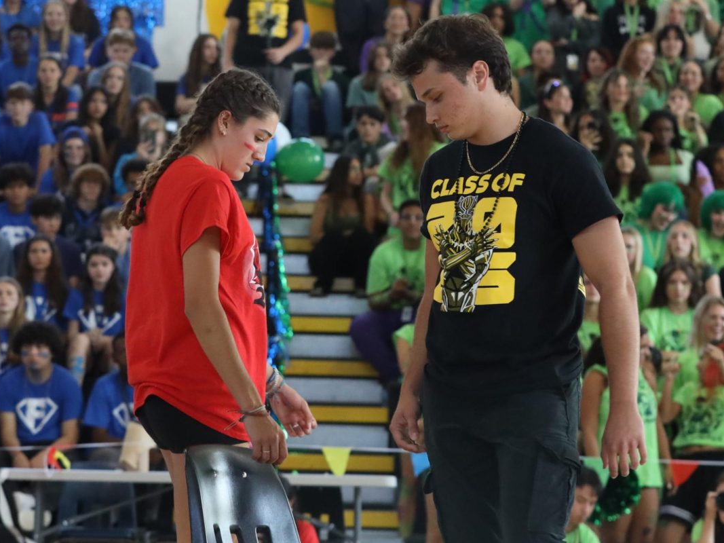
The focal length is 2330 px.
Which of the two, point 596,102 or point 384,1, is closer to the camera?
point 596,102

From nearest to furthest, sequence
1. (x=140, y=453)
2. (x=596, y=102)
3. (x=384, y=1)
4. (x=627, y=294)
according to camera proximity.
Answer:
(x=627, y=294), (x=140, y=453), (x=596, y=102), (x=384, y=1)

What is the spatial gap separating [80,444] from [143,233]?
7141 millimetres

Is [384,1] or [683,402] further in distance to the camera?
[384,1]

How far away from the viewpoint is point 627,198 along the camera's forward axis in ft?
54.5

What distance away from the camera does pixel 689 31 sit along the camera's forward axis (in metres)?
21.5

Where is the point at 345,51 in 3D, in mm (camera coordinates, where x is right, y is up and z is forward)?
(-157, 2036, 21608)

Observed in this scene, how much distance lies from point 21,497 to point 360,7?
10700 mm

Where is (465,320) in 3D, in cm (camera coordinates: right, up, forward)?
(25, -12, 571)

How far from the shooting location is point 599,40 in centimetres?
2116

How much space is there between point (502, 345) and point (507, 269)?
0.18m

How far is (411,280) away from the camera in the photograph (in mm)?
15013

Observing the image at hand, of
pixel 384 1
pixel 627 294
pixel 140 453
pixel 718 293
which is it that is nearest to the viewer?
pixel 627 294

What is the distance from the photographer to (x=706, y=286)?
1453cm

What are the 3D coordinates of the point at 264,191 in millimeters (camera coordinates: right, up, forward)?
(-715, 583, 17039)

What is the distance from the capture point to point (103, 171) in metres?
16.9

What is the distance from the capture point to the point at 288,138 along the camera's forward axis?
18.4m

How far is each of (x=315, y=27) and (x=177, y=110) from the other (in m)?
3.77

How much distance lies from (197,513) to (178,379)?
1.31ft

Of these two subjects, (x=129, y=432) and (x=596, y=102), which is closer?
(x=129, y=432)

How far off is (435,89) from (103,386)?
7990 mm

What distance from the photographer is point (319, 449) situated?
1184 centimetres

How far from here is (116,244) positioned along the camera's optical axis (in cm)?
1587
